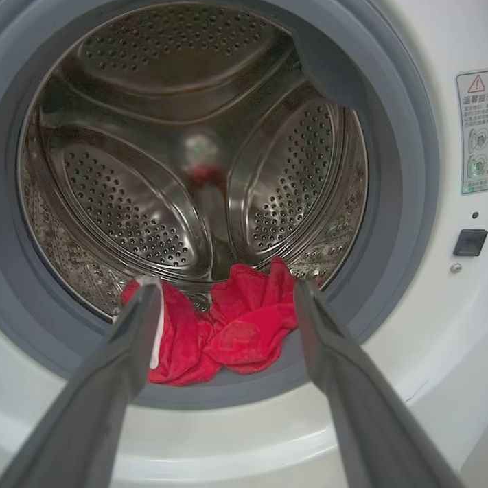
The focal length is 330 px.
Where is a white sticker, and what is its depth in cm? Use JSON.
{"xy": [477, 90], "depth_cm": 20.5}
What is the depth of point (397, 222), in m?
0.244
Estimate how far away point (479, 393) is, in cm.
31.4
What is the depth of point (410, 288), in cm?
27.3
